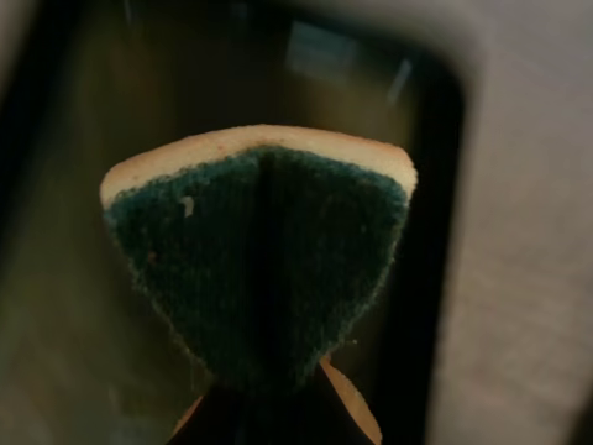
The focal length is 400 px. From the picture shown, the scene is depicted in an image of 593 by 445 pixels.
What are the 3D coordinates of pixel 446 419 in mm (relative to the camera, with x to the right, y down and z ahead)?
(75, 99, 206)

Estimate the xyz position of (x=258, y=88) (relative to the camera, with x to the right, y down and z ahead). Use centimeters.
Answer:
(-2.0, -6.9, 20.4)

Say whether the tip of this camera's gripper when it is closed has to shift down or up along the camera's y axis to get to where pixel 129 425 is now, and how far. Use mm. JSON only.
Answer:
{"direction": "down", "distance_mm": 52}

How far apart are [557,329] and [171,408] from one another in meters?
0.211

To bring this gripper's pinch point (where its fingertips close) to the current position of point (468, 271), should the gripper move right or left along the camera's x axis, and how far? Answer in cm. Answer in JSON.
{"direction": "right", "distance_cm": 10.0}

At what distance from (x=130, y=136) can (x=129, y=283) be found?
6.8 cm

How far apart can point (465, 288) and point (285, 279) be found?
18.0cm

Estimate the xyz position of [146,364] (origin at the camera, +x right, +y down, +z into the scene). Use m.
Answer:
(-0.066, 0.062, 0.170)

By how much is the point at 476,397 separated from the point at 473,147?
0.136m

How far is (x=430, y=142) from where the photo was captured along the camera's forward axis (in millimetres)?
226

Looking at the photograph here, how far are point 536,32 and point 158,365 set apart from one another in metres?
0.298

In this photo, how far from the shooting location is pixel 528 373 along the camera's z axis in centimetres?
22.3

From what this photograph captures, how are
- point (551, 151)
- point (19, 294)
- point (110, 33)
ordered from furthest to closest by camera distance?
point (551, 151)
point (110, 33)
point (19, 294)

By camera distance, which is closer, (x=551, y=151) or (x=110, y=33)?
(x=110, y=33)

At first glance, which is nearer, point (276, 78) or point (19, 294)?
point (19, 294)

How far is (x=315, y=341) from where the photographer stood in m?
0.069

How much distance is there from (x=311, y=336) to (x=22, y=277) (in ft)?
0.493

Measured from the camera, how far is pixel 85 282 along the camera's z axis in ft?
0.551

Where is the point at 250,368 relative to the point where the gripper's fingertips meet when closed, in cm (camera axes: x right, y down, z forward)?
(-0.1, -0.9, -2.6)

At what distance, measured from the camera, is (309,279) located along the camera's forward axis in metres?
0.068

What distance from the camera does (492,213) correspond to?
0.768 feet

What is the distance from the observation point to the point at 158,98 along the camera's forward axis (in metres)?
0.190

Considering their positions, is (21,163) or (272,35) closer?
(21,163)

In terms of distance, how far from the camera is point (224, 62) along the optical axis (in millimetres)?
202

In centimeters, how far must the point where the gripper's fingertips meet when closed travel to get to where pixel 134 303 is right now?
10.1

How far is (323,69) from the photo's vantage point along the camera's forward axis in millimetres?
215

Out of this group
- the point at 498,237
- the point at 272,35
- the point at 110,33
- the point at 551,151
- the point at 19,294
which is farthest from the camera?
the point at 551,151
